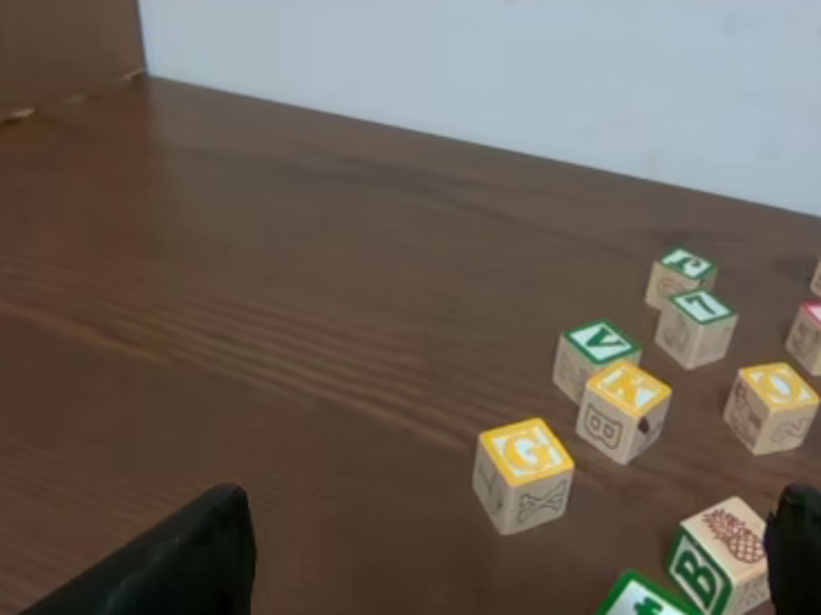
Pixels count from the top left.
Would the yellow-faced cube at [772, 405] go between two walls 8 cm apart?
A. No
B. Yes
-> B
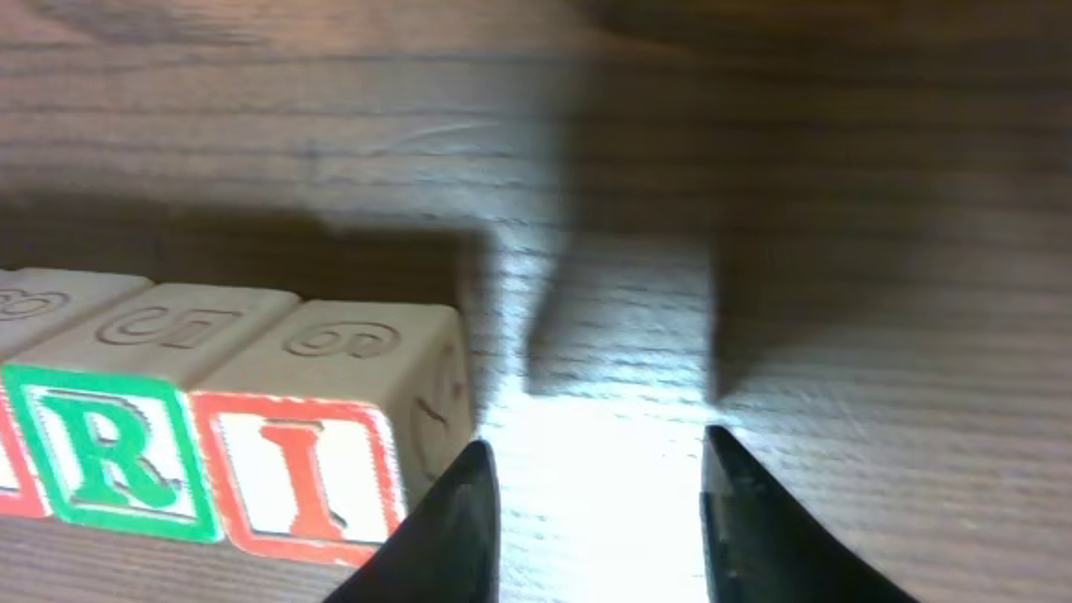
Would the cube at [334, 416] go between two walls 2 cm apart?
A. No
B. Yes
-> A
